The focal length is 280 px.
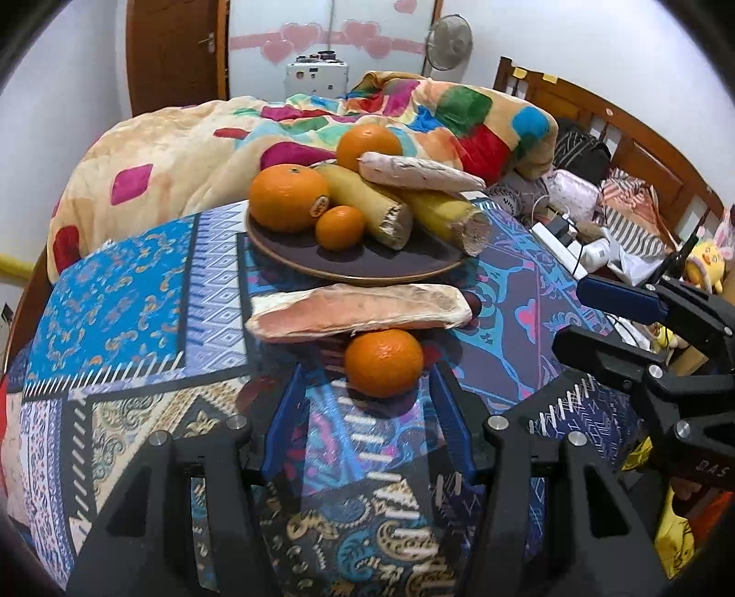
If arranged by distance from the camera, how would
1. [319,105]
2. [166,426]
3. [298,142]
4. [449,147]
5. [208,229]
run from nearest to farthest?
[166,426]
[208,229]
[298,142]
[449,147]
[319,105]

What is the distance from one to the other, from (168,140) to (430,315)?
665mm

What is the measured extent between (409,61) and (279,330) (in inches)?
90.88

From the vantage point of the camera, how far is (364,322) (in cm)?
13.1

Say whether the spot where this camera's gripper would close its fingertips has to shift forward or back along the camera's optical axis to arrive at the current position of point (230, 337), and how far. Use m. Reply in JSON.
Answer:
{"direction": "forward", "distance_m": 0.022}

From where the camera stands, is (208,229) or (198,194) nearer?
(208,229)

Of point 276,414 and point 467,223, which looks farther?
point 467,223

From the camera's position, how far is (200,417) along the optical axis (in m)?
0.117

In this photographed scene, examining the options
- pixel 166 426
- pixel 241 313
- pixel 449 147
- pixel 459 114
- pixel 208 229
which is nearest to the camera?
pixel 166 426

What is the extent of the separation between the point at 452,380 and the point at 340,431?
5.9 cm

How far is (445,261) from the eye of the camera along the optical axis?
18.8 centimetres

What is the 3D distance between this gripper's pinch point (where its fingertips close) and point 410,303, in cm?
3.9

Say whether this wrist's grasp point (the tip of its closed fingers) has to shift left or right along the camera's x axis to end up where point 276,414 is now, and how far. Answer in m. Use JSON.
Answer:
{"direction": "left", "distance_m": 0.029}

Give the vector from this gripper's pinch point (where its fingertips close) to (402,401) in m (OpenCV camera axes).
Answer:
(0.017, 0.018, 0.005)

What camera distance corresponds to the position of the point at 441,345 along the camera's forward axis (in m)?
0.160

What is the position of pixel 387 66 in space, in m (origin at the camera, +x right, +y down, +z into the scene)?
(0.140, -1.687, 1.561)

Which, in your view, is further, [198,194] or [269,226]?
[198,194]

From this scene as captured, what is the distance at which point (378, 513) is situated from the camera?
9.5 cm

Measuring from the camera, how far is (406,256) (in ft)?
0.662

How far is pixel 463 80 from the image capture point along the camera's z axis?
1438 mm

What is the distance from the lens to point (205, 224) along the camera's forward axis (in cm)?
22.8

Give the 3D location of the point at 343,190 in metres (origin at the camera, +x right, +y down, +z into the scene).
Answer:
(-0.019, -0.083, 0.209)

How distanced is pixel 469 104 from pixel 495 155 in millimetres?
168

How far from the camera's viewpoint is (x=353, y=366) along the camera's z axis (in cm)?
12.3

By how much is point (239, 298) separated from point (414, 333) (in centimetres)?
11.4

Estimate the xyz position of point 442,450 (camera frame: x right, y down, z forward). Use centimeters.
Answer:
(3.5, 7.4, 11.7)

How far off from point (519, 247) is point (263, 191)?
0.227m
